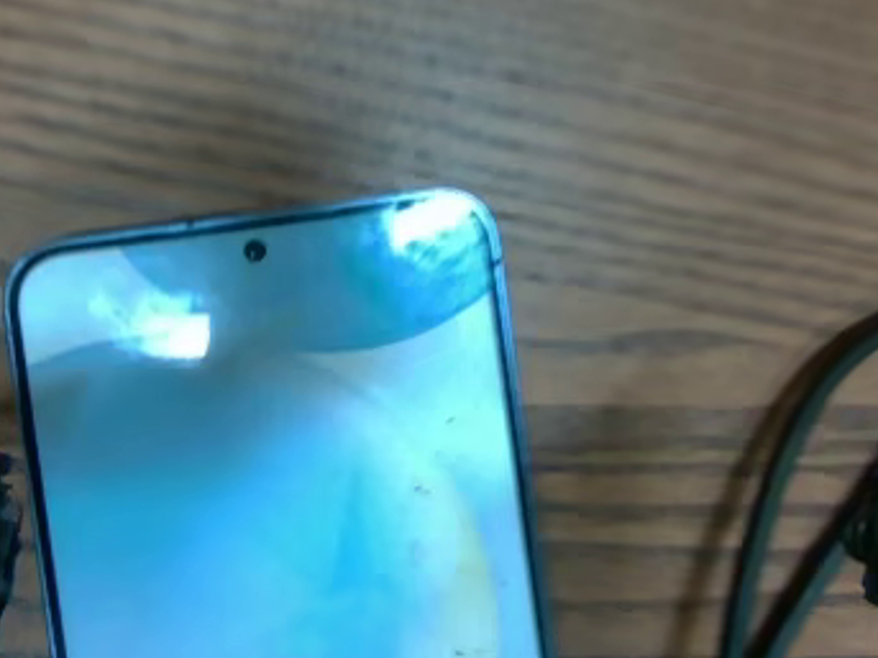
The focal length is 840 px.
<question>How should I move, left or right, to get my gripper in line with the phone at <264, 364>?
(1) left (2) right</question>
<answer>1</answer>
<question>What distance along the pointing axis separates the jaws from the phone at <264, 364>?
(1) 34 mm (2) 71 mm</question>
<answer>1</answer>
